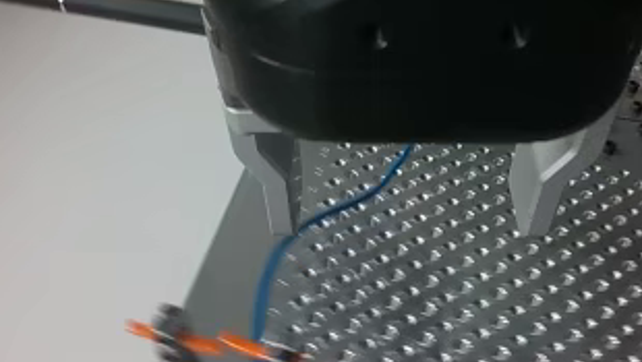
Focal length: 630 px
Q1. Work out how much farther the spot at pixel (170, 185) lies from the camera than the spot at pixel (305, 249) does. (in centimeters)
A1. approx. 101.6 cm

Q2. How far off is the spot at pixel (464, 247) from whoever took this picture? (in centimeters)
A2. approx. 38.4 cm

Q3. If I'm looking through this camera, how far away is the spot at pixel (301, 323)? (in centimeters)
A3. approx. 34.1 cm

